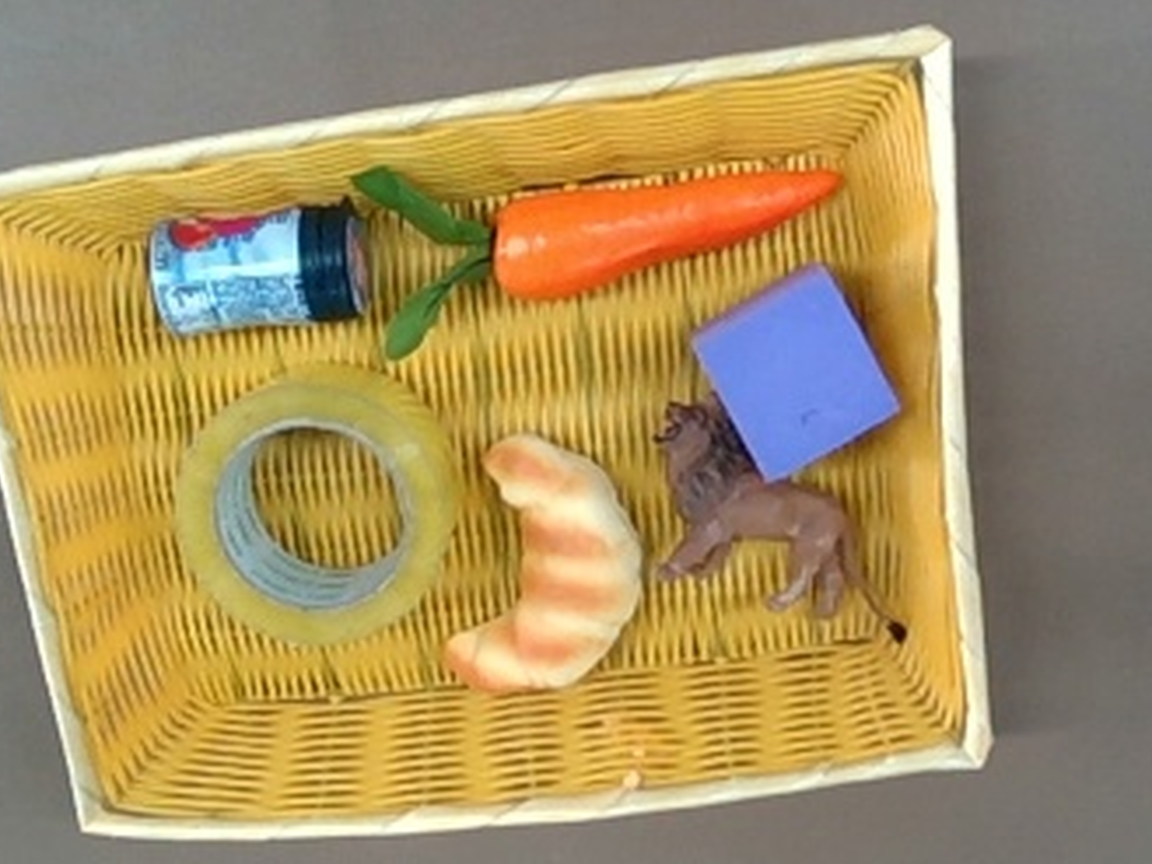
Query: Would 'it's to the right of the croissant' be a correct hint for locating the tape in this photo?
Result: No.
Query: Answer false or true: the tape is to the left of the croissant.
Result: True.
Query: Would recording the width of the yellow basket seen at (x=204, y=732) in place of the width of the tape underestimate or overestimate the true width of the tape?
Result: Overestimate.
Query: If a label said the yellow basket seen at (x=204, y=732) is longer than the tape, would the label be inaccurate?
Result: No.
